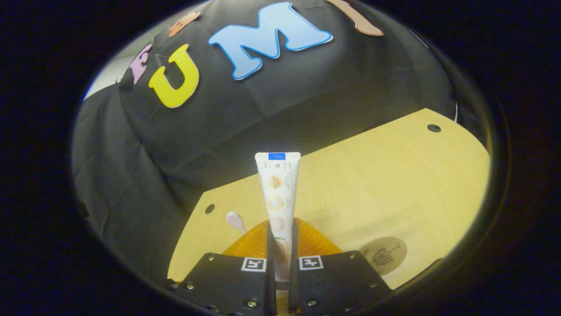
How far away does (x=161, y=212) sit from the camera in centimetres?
61.7

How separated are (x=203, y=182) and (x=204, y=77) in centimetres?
57.3

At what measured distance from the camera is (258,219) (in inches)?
15.10

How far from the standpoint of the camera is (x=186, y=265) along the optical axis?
36.3 cm

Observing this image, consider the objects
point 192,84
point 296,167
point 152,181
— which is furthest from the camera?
point 152,181

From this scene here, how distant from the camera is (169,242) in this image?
0.64m

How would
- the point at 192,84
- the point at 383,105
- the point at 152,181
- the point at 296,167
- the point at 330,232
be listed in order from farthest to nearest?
the point at 152,181 > the point at 192,84 > the point at 383,105 > the point at 330,232 > the point at 296,167

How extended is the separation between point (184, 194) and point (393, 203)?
88.5 cm

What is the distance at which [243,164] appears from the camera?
0.61 metres

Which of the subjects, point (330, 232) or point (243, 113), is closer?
point (330, 232)

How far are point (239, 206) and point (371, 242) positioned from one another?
0.43 metres

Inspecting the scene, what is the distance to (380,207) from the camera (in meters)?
0.20

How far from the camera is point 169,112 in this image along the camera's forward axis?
47.5cm

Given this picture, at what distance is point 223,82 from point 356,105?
44.9 cm

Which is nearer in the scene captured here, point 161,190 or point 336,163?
point 336,163

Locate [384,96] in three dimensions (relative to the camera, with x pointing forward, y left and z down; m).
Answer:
(0.311, -0.353, -0.280)

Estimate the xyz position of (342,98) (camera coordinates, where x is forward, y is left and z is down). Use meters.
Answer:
(0.357, -0.202, -0.254)

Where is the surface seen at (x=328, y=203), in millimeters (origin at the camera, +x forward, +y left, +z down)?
(288, -111, 76)

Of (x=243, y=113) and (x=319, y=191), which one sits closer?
(x=319, y=191)

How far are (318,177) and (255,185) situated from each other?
257 millimetres

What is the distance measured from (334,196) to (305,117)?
0.954ft

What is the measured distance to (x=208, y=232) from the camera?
0.47 meters

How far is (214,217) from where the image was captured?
20.84 inches
